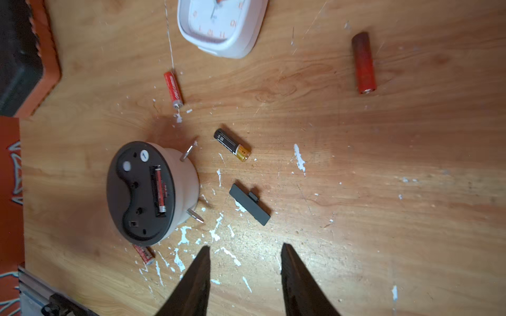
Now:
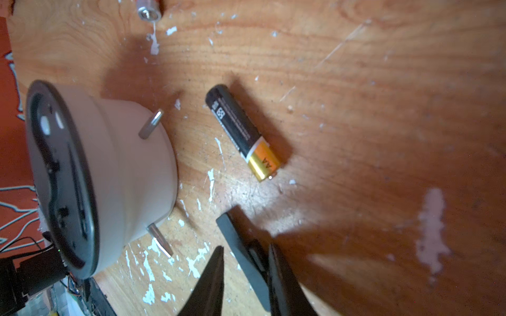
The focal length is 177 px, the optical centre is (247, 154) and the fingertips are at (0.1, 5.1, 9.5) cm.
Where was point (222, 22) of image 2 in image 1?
[215, 105]
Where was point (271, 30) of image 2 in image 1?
[235, 106]
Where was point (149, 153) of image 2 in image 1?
[186, 169]
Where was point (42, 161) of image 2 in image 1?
[124, 186]
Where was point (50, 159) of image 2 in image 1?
[130, 183]
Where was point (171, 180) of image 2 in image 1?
[196, 183]
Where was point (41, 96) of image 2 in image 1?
[132, 148]
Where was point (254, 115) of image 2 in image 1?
[235, 137]
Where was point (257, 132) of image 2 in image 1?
[237, 143]
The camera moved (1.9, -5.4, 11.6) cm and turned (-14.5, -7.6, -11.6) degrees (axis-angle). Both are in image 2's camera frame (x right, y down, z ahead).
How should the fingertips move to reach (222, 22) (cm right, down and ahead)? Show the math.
In image 1: (215, 105)
Lens distortion: small
Without the rotation = (215, 105) rotated by (14.5, 7.6, 11.6) degrees = (253, 49)
Disparity in x = 253 - 222 = 31 px
Pixels from centre = 253 - 247 = 6 px
Depth = (focal length * move right - pixels from centre * move ahead) / disparity = (177 * 1.9 - 6 * 11.6) / 31 = (336.3 - 69.6) / 31 = 266.7 / 31 = 8.6 cm
Right of the camera ~ -1.2 cm
Down from the camera ~ -5.9 cm
From the fingertips = (right, down, depth) - fingertips = (-1.2, -5.9, 8.6) - (0.1, 5.1, 9.5) = (-1.3, -11.0, -0.9) cm
Between the fingers? no
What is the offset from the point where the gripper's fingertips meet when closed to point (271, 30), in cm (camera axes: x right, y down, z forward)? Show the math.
In image 1: (235, 106)
Lens distortion: small
Without the rotation = (235, 106) rotated by (14.5, 7.6, 11.6) degrees = (274, 54)
Disparity in y = 54 - 30 = 24 px
Pixels from centre = 54 - 154 = -100 px
Depth = (focal length * move down - pixels from centre * move ahead) / disparity = (177 * (-5.4) - (-100) * 11.6) / 24 = (-955.8 - (-1160)) / 24 = 204.2 / 24 = 8.5 cm
Right of the camera ~ 1.2 cm
Down from the camera ~ -5.5 cm
From the fingertips = (right, down, depth) - fingertips = (1.2, -5.5, 8.5) - (0.1, 5.1, 9.5) = (1.1, -10.6, -1.0) cm
Between the fingers? no
